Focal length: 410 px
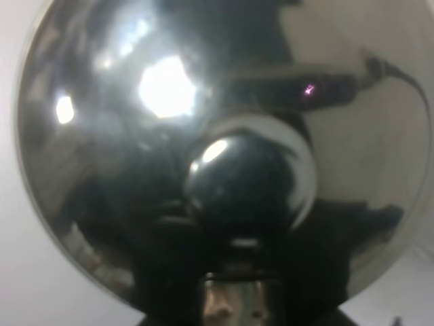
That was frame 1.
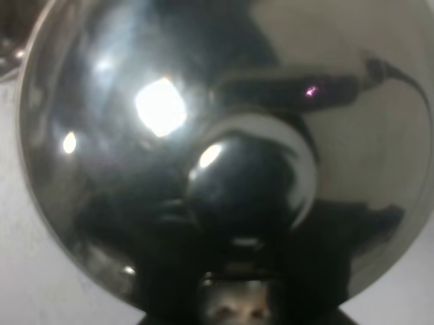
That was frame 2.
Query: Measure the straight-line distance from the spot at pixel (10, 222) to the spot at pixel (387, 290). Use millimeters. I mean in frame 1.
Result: 214
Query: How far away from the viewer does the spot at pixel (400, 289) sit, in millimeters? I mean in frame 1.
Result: 244
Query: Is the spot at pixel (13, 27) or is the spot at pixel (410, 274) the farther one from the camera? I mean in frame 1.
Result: spot at pixel (410, 274)
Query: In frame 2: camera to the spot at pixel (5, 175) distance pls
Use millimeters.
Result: 238
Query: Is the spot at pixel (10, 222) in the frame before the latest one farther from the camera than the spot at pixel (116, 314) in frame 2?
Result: nope
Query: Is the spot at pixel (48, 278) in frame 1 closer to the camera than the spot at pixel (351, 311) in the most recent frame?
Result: yep
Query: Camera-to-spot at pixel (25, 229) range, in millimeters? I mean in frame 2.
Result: 245
